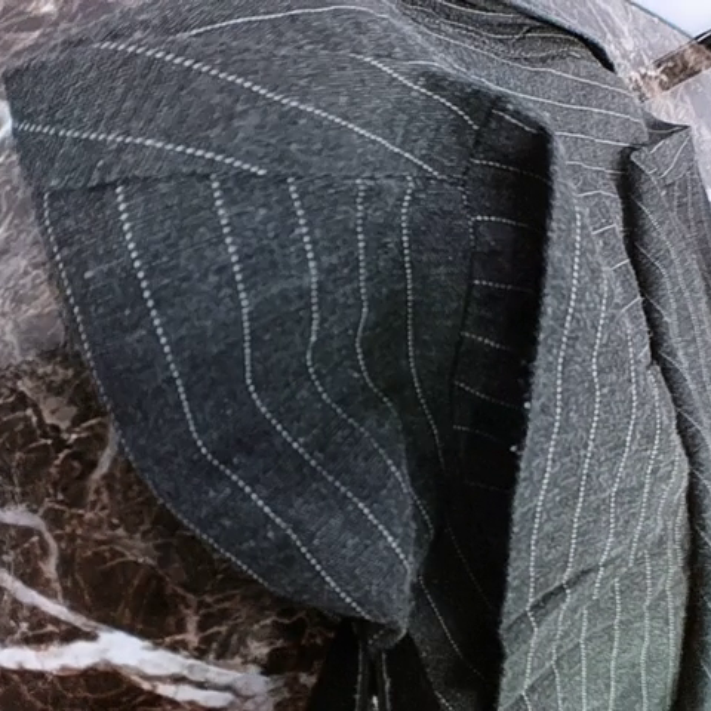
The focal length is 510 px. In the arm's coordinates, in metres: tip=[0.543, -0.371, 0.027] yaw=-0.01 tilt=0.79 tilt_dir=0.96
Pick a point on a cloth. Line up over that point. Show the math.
Cloth: at (344, 296)
Where the gripper would land: (359, 619)
Gap right in the image ≈ -0.008 m
Gap up in the image ≈ 0.065 m
Image right, in the arm's axes = (cos(yaw), sin(yaw)) = (cos(-0.01), sin(-0.01)) = (1.000, -0.010)
Image up, in the arm's axes = (-sin(yaw), cos(yaw)) = (0.010, 1.000)
Move = gap right · image right + gap up · image up = -0.008 · (1.000, -0.010) + 0.065 · (0.010, 1.000) = (-0.007, 0.065) m
New position = tip + move = (0.543, -0.371) + (-0.007, 0.065) = (0.536, -0.306) m
Length of the move = √((-0.007)² + 0.065²) = 0.065 m
Lined up before moving (within 0.02 m)? 0.065 ≥ 0.02, so no
